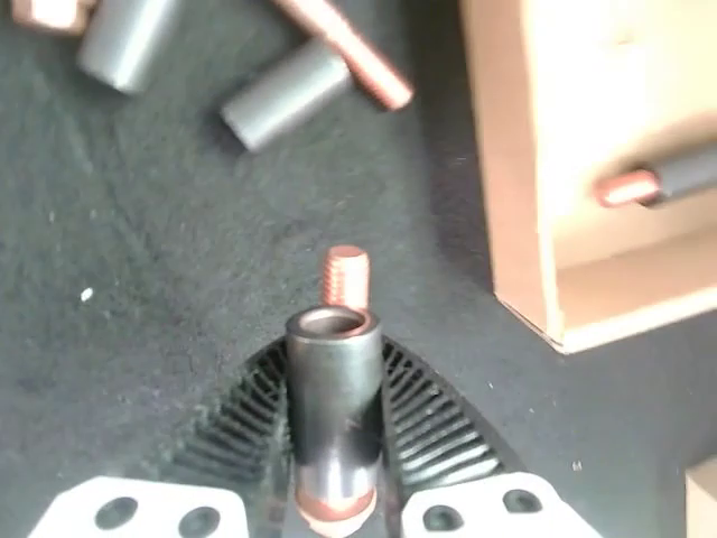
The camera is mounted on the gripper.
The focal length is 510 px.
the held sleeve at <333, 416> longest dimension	0.039 m.
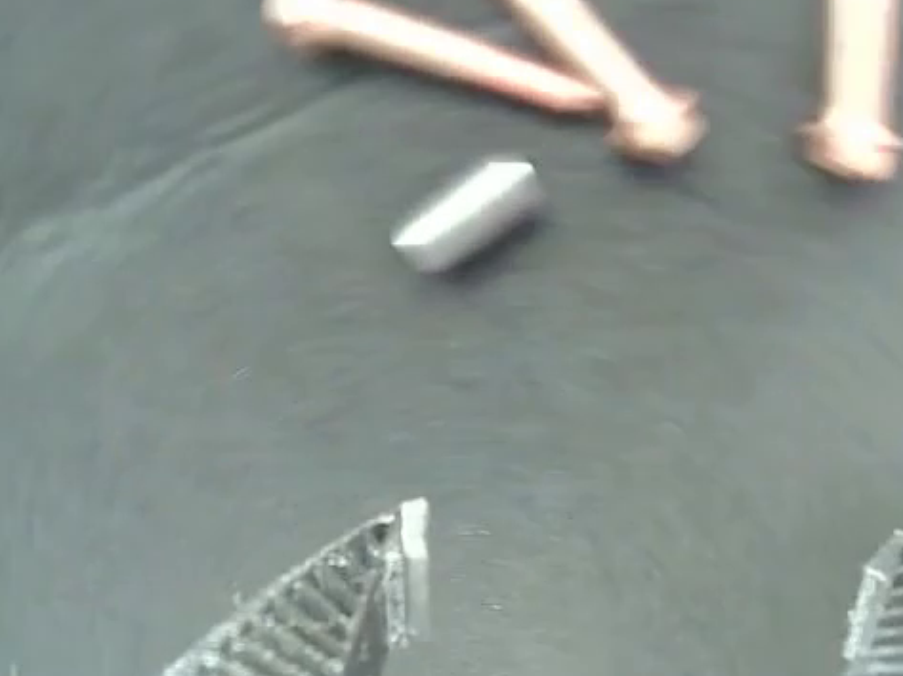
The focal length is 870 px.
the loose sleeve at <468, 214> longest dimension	0.041 m.
